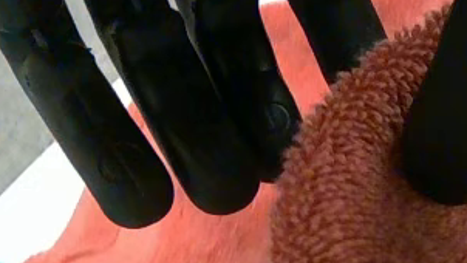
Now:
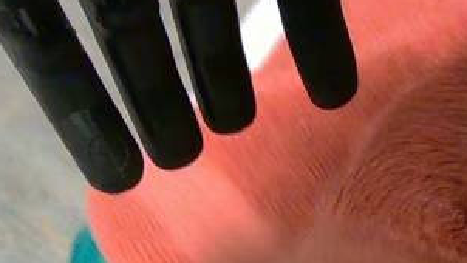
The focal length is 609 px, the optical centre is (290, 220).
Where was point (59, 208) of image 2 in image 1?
out of view
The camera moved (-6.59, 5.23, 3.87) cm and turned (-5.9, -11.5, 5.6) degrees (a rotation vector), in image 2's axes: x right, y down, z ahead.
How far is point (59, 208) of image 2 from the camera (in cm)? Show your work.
Same point in image 1: out of view, so can't triangulate
Depth ≈ 53.8 cm
